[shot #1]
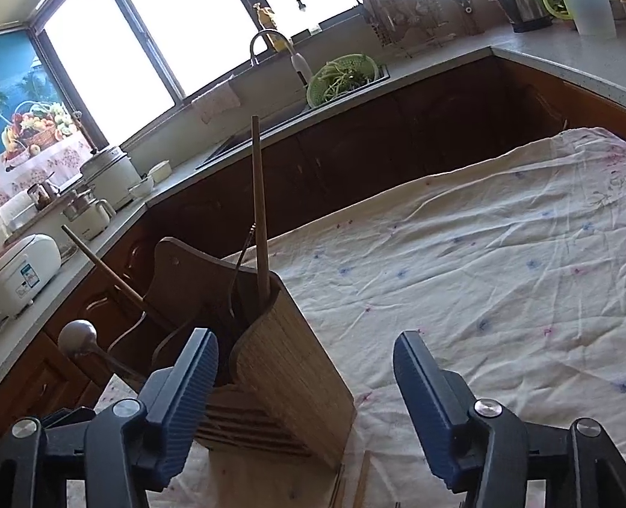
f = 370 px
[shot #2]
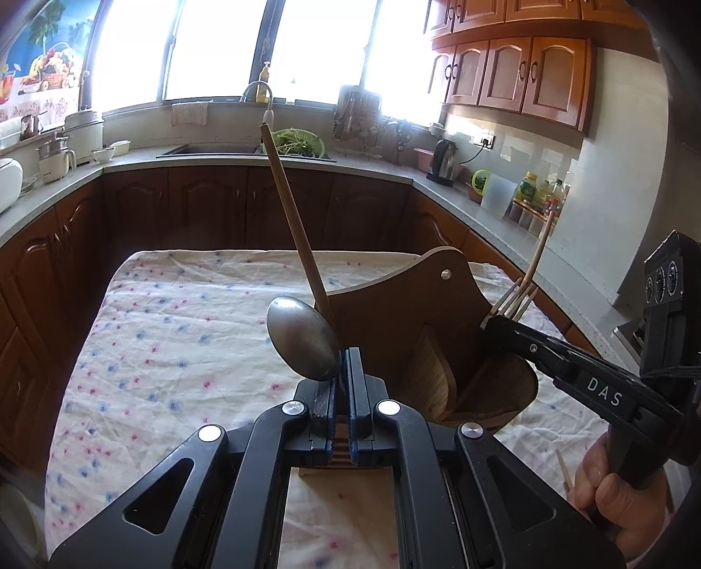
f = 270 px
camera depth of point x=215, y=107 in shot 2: 118 centimetres
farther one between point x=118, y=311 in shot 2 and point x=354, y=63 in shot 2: Point x=354, y=63 in shot 2
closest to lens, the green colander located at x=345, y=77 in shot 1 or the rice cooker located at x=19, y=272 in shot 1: The rice cooker
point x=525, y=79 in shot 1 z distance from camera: 76 centimetres
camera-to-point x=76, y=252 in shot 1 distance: 134 centimetres
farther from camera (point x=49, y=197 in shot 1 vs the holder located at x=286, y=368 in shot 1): Point x=49, y=197 in shot 1
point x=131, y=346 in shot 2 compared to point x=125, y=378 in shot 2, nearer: Point x=125, y=378 in shot 2
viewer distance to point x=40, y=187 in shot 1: 148 centimetres
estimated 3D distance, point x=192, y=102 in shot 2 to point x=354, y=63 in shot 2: 104 centimetres
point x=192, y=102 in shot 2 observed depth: 111 centimetres
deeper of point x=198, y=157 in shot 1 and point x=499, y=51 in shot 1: Point x=198, y=157 in shot 1
